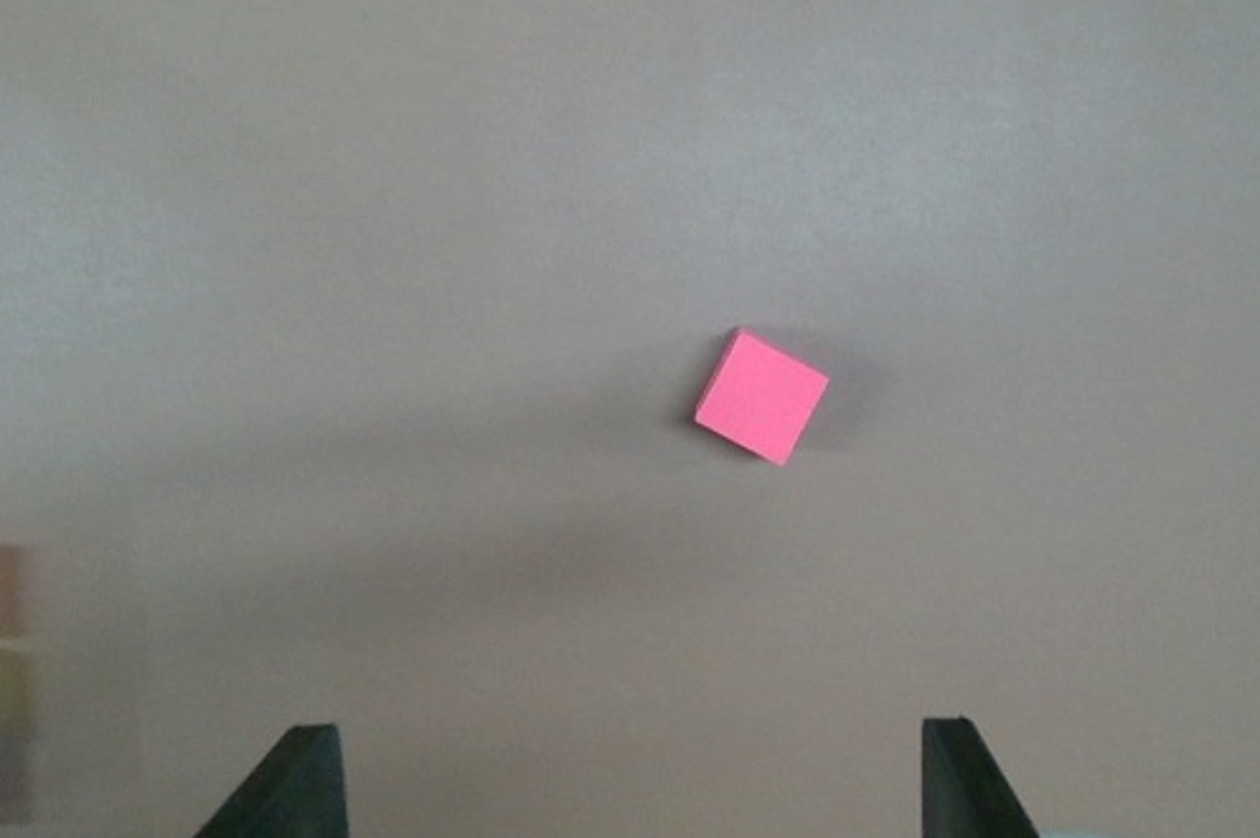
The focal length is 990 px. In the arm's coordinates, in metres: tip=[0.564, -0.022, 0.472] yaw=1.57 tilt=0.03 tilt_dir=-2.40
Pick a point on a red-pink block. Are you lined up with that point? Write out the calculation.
Red-pink block: pixel (758, 402)
Where the gripper would land: (689, 401)
Gap right in the image ≈ 0.042 m
Gap up in the image ≈ 0.005 m
Image right, in the arm's axes = (cos(yaw), sin(yaw)) = (cos(1.57), sin(1.57)) = (0.001, 1.000)
Image up, in the arm's axes = (-sin(yaw), cos(yaw)) = (-1.000, 0.001)
Move = gap right × image right + gap up × image up = 0.042 × (0.001, 1.000) + 0.005 × (-1.000, 0.001) = (-0.005, 0.042) m
Goal = tip + move = (0.564, -0.022) + (-0.005, 0.042) = (0.559, 0.020) m
Distance to move = √((-0.005)² + 0.042²) = 0.042 m
Lined up (within 0.02 m)? 0.042 ≥ 0.02, so no
